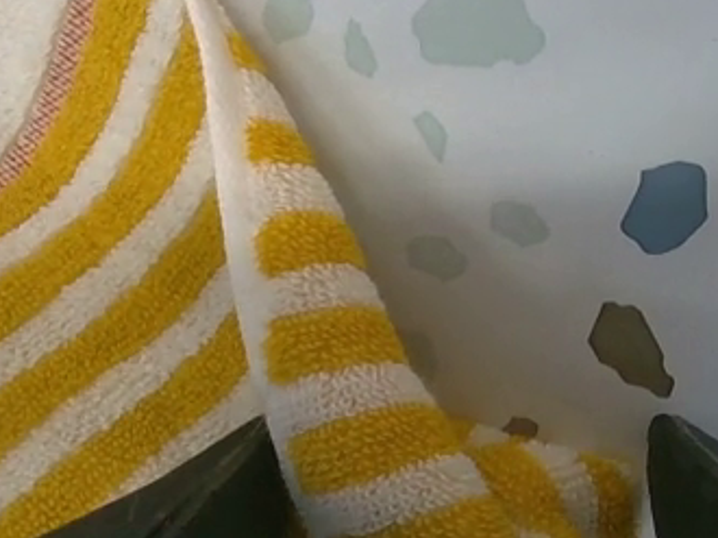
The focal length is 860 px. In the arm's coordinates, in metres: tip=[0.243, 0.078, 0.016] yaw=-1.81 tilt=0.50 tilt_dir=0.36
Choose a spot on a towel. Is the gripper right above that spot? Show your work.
Towel: pixel (59, 245)
Spot straight below the gripper: (468, 436)
Error right in the picture ≈ -0.070 m
Error up in the picture ≈ 0.031 m
Picture right, in the arm's axes = (cos(yaw), sin(yaw)) = (cos(-1.81), sin(-1.81)) = (-0.237, -0.972)
Picture up, in the arm's axes = (-sin(yaw), cos(yaw)) = (0.972, -0.237)
Move = error right × picture right + error up × picture up = -0.070 × (-0.237, -0.972) + 0.031 × (0.972, -0.237) = (0.047, 0.061) m
Target = tip + move = (0.243, 0.078) + (0.047, 0.061) = (0.290, 0.139) m
Length of the move = √(0.047² + 0.061²) = 0.077 m
Lined up (within 0.02 m)? 0.077 ≥ 0.02, so no
